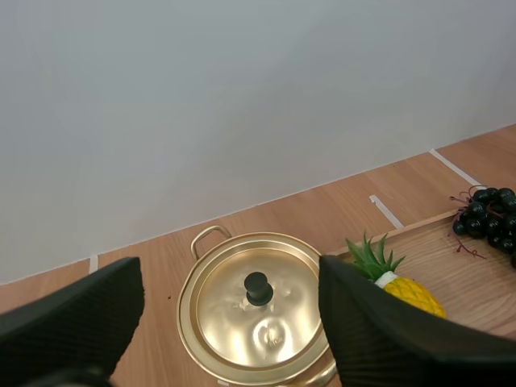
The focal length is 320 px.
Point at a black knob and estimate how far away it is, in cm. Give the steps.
Location: (259, 289)
Opposite edges: (250, 274), (264, 303)
Apparent span = √((264 - 250)² + (303 - 274)²) = 32 px
Physical span ≈ 3.1 cm
Depth = focal length · physical span / apparent span = 320 · 3.1 / 32 = 31.0 cm
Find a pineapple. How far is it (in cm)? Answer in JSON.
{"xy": [373, 266], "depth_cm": 33.8}
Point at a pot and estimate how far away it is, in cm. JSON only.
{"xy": [250, 326], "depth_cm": 28.4}
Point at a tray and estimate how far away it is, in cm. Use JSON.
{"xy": [473, 286], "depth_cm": 37.1}
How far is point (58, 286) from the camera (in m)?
0.398
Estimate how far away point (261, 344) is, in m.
0.269
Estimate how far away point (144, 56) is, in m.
0.340
